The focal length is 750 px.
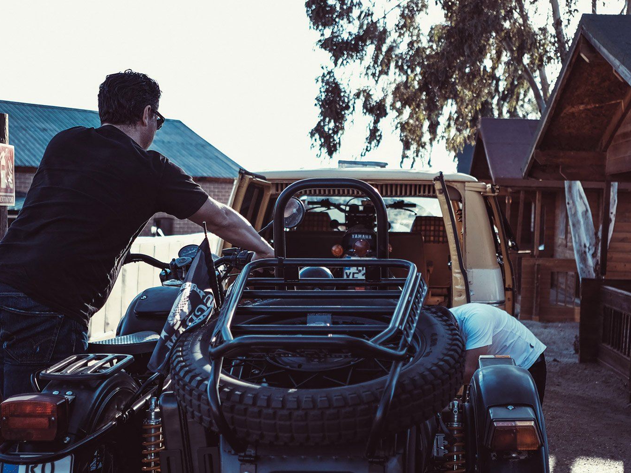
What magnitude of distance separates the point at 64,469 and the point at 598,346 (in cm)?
855

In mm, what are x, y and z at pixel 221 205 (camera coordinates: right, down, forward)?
(-375, -123, 2951)

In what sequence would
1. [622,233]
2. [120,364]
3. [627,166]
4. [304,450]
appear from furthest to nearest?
[622,233] > [627,166] > [120,364] > [304,450]

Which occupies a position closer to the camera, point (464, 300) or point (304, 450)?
point (304, 450)

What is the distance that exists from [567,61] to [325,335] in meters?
7.95

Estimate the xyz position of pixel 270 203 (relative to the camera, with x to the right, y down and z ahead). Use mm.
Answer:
(-402, -292, 6656)

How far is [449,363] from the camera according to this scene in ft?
7.44

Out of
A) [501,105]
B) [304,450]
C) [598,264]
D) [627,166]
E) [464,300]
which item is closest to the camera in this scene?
[304,450]

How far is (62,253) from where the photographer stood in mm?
2683

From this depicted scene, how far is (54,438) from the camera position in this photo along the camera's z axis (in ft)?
7.41

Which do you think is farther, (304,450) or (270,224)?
(270,224)

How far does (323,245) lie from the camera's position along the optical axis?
6.91m

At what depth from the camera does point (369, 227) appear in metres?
6.79

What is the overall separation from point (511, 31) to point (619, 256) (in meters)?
5.54

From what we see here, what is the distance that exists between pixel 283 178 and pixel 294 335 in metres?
3.81

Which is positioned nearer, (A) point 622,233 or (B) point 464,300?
(B) point 464,300

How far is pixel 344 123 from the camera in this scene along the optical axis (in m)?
21.0

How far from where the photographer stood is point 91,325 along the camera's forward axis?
9470 millimetres

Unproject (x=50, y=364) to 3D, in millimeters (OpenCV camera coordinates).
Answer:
(-974, 471, 2698)

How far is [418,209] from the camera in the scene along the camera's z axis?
327 inches

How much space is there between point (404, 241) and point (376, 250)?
13.0 feet

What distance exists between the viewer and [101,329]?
9.92m

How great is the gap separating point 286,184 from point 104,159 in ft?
10.8
